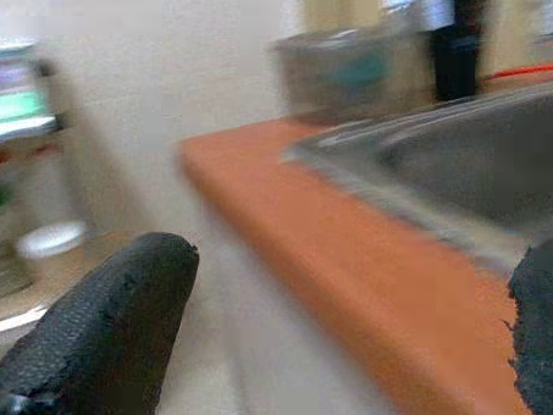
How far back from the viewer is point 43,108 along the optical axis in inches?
35.50

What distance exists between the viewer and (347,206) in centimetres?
28.9

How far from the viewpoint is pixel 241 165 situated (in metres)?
0.401

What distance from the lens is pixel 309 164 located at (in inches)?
14.64

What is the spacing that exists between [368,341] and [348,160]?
0.196 meters

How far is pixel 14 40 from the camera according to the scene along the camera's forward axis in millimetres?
1059

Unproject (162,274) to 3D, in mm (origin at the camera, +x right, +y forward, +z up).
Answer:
(-20, 88, -12)

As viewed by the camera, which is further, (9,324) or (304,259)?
(9,324)

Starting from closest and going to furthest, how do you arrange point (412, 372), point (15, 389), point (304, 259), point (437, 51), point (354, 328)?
point (15, 389), point (412, 372), point (354, 328), point (304, 259), point (437, 51)

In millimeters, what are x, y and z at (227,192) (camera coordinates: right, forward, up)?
(-35, 360, 11)

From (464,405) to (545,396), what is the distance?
0.072 m

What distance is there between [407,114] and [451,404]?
332 mm

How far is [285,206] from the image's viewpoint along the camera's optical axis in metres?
0.309

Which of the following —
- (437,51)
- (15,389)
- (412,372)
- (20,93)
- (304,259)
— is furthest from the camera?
(20,93)

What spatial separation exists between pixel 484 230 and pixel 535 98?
30.2 centimetres

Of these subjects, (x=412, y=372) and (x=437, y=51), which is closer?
(x=412, y=372)

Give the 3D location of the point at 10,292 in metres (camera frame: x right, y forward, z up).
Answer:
(-0.539, 1.045, -0.173)

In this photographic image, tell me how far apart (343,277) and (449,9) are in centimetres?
36.5

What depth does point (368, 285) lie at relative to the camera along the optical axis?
213 mm

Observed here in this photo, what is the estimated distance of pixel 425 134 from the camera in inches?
16.39

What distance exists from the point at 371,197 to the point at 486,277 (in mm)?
108

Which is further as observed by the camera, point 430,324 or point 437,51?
point 437,51

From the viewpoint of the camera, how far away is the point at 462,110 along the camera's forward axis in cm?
44.1
